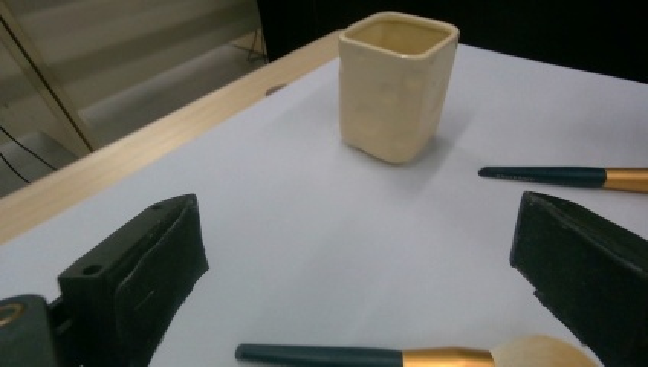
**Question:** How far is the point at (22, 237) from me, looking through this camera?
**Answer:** 27.1 cm or so.

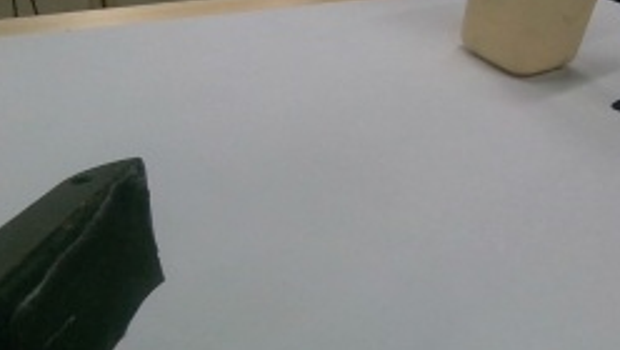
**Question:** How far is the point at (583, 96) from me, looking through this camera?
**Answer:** 40.6 cm or so.

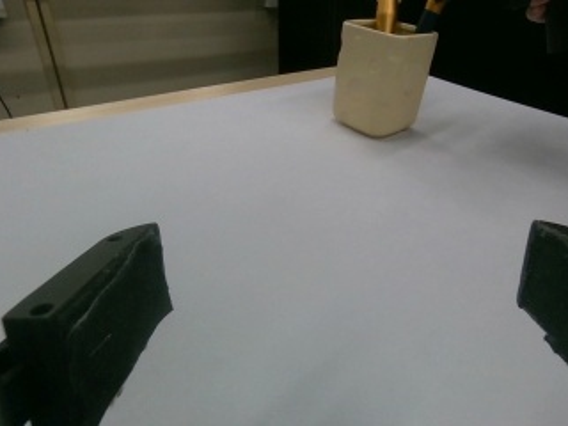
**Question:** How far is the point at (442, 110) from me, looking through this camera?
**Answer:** 52.3 cm or so.

